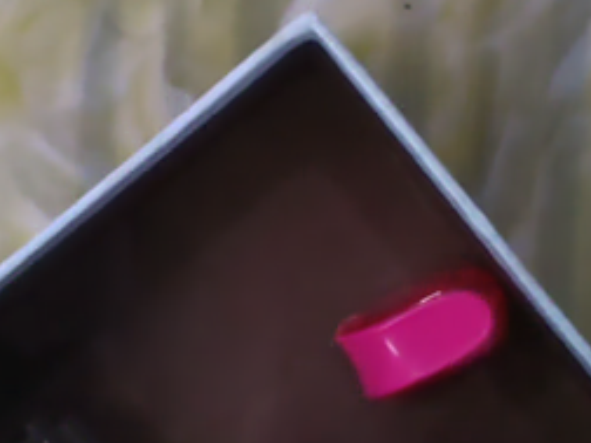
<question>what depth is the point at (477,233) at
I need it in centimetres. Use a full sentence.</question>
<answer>From the viewpoint of this photo, the point at (477,233) is 25.7 centimeters away.</answer>
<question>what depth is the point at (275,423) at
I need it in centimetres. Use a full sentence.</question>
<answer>From the viewpoint of this photo, the point at (275,423) is 27.5 centimeters away.</answer>
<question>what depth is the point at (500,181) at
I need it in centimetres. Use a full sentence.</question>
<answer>From the viewpoint of this photo, the point at (500,181) is 26.9 centimeters away.</answer>
